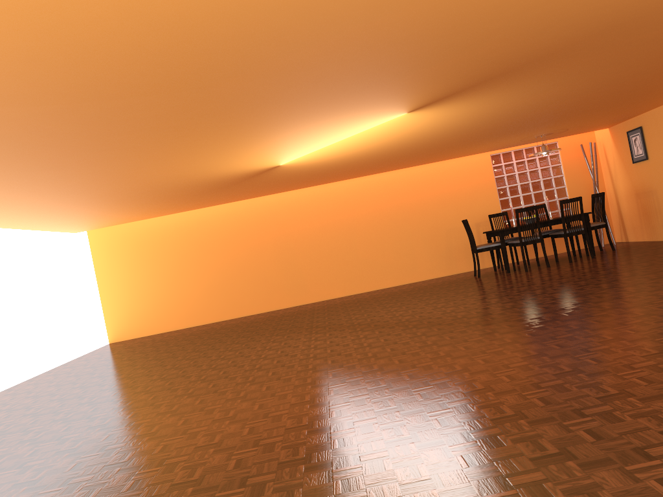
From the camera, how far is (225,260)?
8826 mm

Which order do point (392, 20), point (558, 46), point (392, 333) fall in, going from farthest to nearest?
point (392, 333) > point (558, 46) > point (392, 20)

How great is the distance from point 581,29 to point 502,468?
2577 mm

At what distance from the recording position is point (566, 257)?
26.5 ft

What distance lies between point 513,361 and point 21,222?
5.55 meters

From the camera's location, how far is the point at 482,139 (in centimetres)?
699

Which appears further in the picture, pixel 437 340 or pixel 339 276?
pixel 339 276

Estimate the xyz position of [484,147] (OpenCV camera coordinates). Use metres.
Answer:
(2.08, -1.38, 7.81)

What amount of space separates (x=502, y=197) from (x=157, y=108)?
6801 millimetres

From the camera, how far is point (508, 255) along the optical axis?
8898 millimetres

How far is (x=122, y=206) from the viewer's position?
21.6 ft

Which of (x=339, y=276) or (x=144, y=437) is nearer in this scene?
(x=144, y=437)

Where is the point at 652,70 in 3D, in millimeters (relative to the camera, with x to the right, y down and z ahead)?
(2714, -1500, 4847)

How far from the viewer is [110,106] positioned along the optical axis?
2.96 m

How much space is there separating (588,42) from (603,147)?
5820 mm

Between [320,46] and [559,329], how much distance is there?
88.6 inches

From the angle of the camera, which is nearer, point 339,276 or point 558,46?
point 558,46

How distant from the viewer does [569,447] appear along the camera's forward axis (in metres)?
1.84

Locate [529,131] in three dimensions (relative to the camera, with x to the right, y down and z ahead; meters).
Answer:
(2.45, -1.45, 7.09)

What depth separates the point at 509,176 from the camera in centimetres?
892

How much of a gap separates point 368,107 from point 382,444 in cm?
260

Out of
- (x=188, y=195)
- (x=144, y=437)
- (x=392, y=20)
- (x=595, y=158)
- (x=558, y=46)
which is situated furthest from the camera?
(x=595, y=158)

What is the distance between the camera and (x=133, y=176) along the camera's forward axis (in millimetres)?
4968
